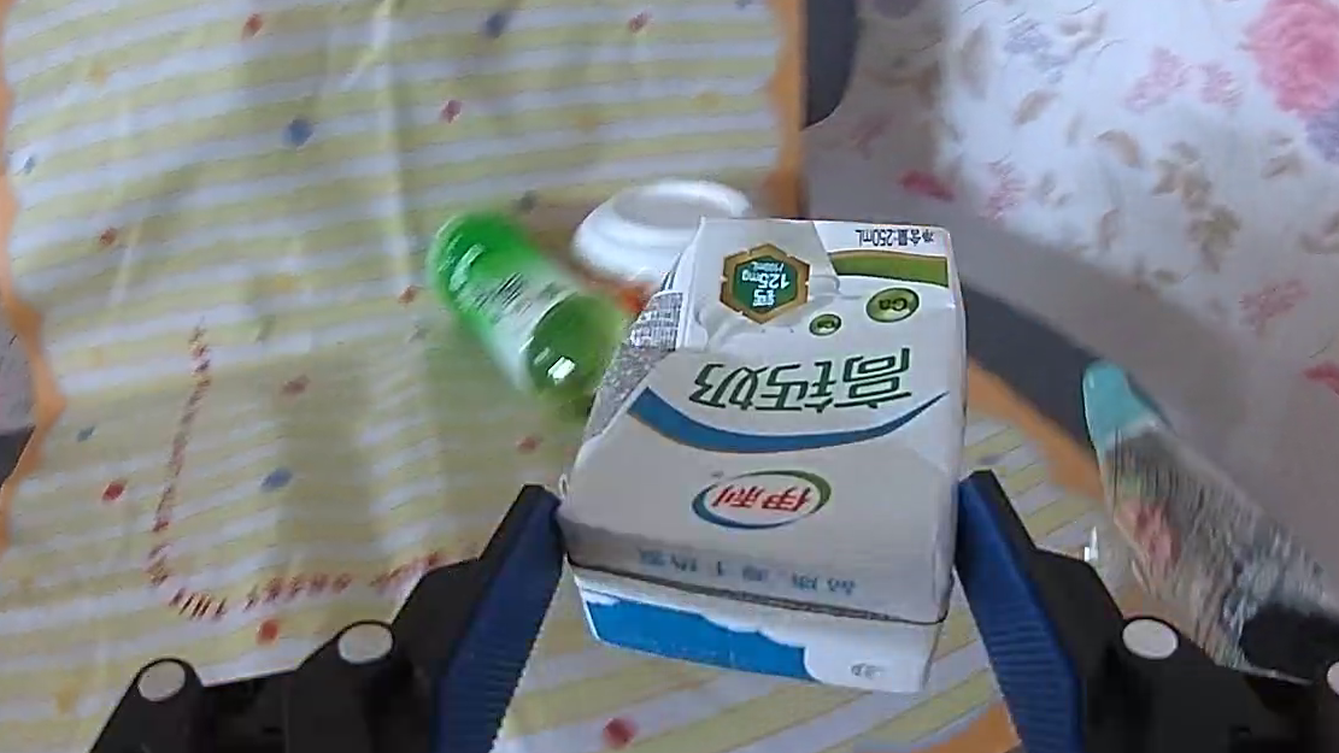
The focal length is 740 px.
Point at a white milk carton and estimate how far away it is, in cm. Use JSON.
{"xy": [759, 493], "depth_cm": 11.4}
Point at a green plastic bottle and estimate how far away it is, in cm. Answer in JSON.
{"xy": [546, 330], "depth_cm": 34.7}
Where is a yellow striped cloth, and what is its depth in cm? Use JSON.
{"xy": [271, 42], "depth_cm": 34.0}
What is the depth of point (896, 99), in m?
0.823
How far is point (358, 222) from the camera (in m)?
0.413
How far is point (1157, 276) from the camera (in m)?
0.646
